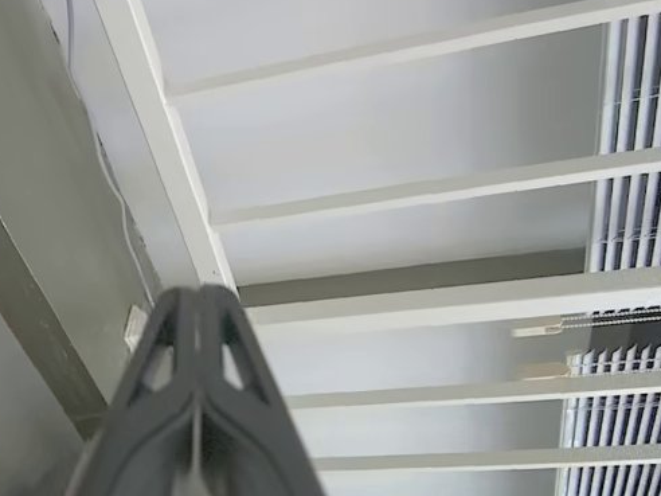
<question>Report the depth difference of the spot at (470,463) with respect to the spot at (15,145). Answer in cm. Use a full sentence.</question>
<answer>The camera's distance to the spot at (470,463) is greater than its distance to the spot at (15,145) by 51 cm.</answer>
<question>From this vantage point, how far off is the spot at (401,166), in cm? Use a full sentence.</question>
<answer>The spot at (401,166) is at a depth of 113 cm.</answer>
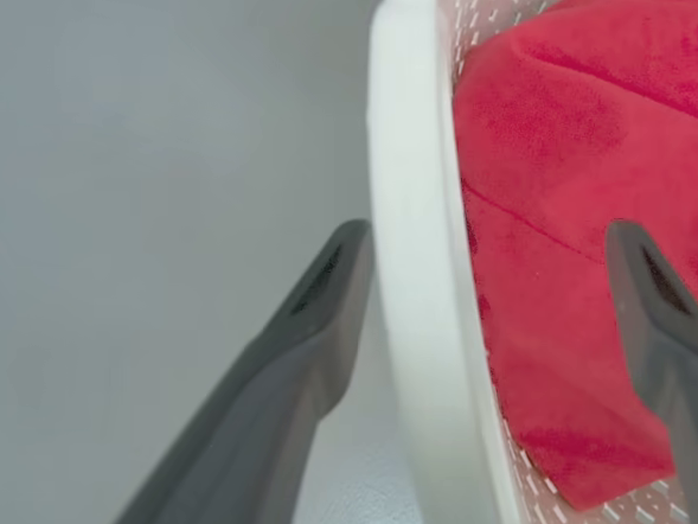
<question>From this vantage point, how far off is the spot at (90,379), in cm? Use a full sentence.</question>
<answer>The spot at (90,379) is at a depth of 27 cm.</answer>
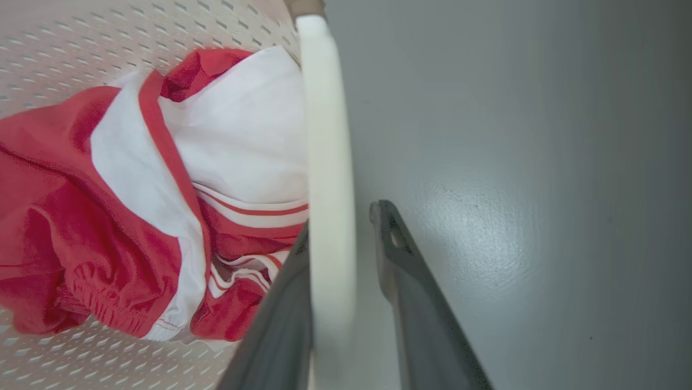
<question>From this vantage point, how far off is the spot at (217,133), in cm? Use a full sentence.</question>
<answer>The spot at (217,133) is at a depth of 18 cm.</answer>
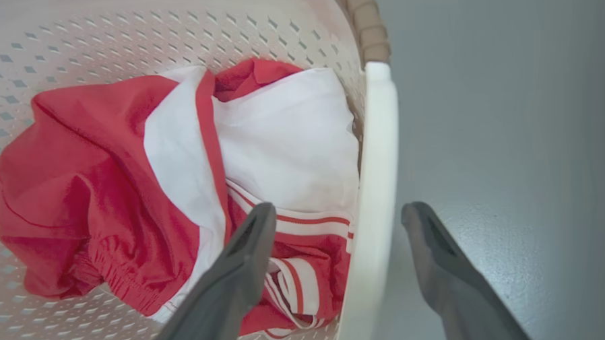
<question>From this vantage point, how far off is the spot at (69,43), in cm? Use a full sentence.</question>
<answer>The spot at (69,43) is at a depth of 24 cm.</answer>
